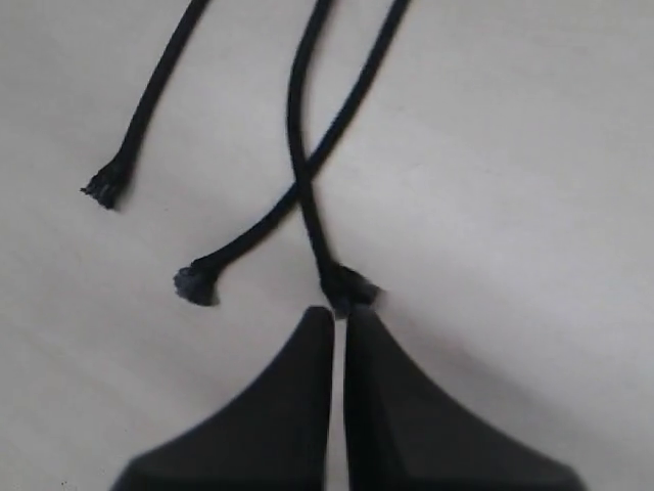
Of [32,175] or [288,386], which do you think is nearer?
[288,386]

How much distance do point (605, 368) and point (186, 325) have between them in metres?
0.188

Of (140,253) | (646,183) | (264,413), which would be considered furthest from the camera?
(140,253)

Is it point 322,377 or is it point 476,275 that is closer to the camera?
point 322,377

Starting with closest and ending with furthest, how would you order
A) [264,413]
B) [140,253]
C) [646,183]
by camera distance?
[264,413]
[646,183]
[140,253]

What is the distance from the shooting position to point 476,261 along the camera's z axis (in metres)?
0.224

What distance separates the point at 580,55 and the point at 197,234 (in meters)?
0.193

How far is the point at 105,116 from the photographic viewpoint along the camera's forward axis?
0.262 metres

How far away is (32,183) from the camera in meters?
0.268

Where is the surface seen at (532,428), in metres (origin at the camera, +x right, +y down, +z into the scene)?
(0.088, 0.086, 0.216)

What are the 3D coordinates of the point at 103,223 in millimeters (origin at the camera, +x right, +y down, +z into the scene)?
(-113, -1, 259)

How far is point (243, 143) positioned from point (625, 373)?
0.645ft

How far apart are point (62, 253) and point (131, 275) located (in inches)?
1.59

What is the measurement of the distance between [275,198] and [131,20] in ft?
0.399

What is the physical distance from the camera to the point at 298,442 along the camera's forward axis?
6.2 cm

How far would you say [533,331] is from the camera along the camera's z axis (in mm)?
218

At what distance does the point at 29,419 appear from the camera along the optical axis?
26.1 cm

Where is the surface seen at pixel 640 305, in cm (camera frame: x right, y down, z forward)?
(13.0, 3.3, 21.1)

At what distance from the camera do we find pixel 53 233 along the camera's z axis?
26.4 centimetres

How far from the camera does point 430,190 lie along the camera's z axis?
0.753 feet

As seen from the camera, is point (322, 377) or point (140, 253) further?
point (140, 253)

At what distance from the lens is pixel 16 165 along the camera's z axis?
0.270m

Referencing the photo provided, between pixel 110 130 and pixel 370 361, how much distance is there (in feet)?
0.725
